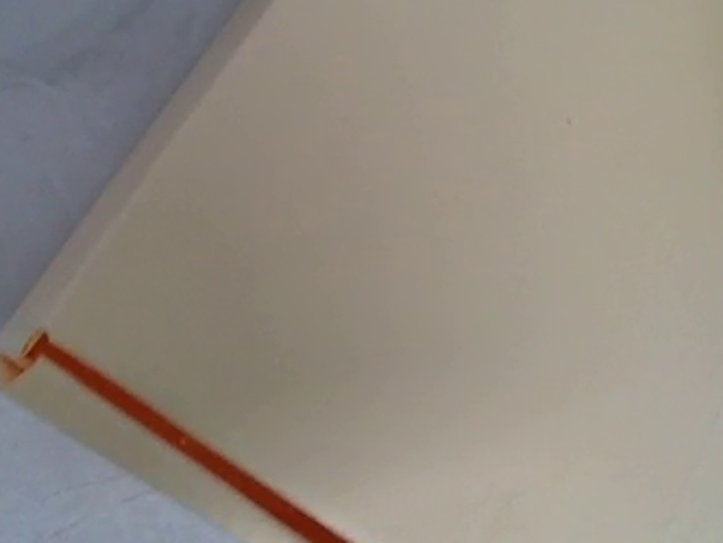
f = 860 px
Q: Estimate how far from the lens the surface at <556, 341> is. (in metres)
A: 0.149m
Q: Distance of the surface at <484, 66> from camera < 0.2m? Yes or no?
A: yes
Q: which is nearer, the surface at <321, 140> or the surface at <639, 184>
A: the surface at <321, 140>
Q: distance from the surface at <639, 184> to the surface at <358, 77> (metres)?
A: 0.058m
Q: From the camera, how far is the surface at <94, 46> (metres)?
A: 0.150m
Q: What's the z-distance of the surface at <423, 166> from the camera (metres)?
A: 0.136m
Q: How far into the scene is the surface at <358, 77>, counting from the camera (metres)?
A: 0.131m
